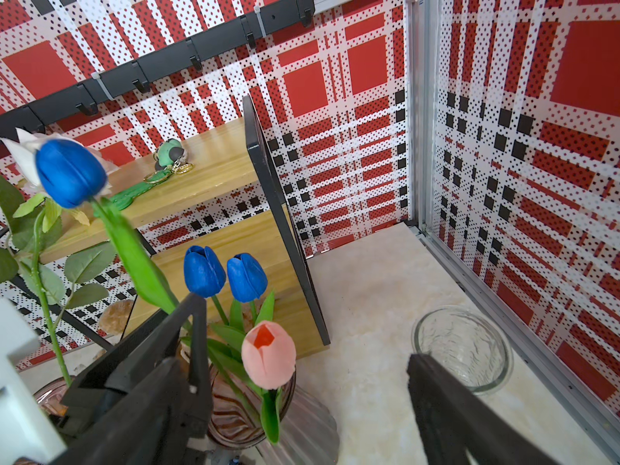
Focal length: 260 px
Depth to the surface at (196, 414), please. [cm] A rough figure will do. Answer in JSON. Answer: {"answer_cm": 17}
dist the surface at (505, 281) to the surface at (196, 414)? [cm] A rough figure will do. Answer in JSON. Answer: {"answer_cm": 54}
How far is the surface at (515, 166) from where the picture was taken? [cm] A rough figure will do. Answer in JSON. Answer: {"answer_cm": 39}
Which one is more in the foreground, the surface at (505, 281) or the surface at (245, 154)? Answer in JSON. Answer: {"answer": "surface at (245, 154)"}
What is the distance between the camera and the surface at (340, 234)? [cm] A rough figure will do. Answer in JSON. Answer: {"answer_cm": 68}
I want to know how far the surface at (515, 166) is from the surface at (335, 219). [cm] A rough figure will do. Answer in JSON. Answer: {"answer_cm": 35}
